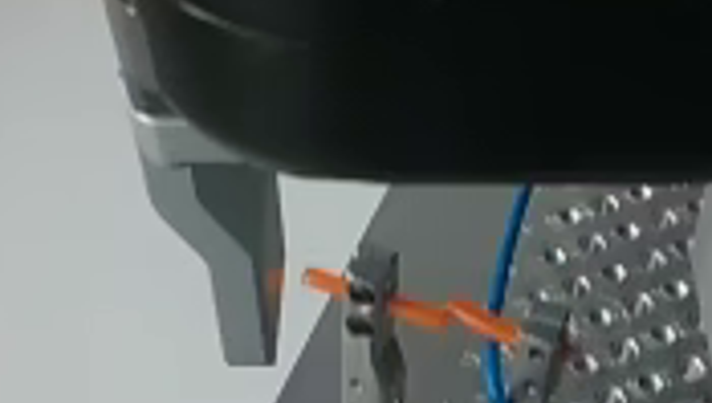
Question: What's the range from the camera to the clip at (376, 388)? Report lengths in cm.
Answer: approx. 18.6 cm

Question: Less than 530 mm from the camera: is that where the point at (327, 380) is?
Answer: yes

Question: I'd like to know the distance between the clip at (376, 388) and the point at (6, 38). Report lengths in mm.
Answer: approx. 1332 mm

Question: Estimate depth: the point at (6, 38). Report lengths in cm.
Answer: approx. 143.9 cm

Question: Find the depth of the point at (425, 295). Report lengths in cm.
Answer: approx. 39.0 cm

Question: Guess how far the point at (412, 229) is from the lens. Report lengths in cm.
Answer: approx. 41.1 cm

